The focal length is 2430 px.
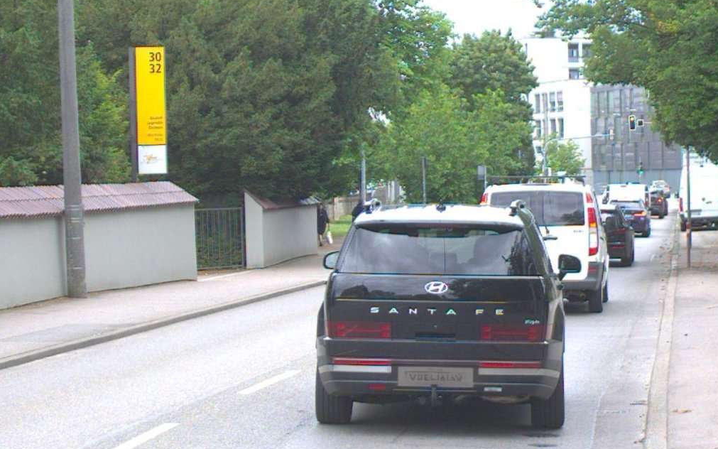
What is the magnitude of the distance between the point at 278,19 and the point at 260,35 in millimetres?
624

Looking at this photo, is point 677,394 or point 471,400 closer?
point 471,400

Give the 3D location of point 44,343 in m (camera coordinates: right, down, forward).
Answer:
(-3.89, 1.46, 30.17)

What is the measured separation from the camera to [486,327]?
17219 mm

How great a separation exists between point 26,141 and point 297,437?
26.8m

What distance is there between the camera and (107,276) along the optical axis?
137ft

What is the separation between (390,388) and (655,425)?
293 centimetres

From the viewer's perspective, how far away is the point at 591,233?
34.5 meters

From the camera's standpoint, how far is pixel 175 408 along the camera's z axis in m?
20.1

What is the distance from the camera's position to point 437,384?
17338 mm

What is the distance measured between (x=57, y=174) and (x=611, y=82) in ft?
50.2

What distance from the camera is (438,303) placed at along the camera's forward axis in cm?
1725

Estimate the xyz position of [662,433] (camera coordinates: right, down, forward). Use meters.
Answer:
(2.30, 1.58, 18.44)

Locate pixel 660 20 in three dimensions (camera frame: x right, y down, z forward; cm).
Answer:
(649, -436, 5239)

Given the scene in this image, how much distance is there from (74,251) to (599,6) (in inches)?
637

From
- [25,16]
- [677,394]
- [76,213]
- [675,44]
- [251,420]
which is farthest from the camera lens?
[675,44]

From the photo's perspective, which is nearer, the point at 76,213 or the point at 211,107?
the point at 76,213

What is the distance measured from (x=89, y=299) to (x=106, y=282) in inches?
16.4

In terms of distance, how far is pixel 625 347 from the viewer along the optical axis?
2845cm

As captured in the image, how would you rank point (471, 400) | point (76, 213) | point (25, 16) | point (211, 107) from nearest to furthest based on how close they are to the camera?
point (471, 400) → point (76, 213) → point (25, 16) → point (211, 107)

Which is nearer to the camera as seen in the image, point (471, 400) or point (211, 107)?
point (471, 400)

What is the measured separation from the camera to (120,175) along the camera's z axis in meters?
49.6

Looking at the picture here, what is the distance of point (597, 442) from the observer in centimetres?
1806
